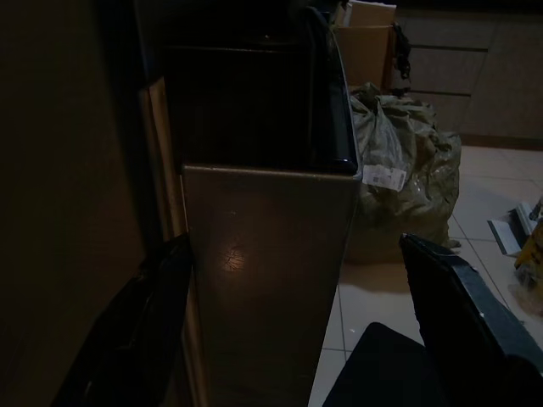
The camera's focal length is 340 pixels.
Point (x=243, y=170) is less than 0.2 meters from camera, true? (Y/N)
Y.
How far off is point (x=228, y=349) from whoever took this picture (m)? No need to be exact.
0.13 meters.
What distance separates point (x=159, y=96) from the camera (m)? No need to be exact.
0.08 meters.
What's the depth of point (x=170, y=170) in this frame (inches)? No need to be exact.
4 inches.
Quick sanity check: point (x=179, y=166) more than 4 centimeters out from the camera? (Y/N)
Y.
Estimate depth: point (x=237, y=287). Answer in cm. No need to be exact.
11 centimeters.
